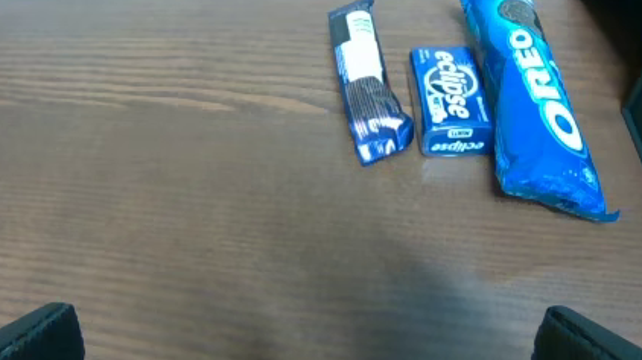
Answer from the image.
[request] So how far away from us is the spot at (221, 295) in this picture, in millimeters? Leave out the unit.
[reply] 239
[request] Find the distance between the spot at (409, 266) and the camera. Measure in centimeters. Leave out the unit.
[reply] 24.5
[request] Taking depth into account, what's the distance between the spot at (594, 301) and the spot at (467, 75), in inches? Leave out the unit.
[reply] 5.5
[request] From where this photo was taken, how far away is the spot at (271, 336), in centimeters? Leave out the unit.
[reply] 22.6
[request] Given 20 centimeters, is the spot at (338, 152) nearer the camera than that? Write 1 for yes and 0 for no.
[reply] 0
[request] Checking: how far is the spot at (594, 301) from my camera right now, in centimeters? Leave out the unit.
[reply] 23.0
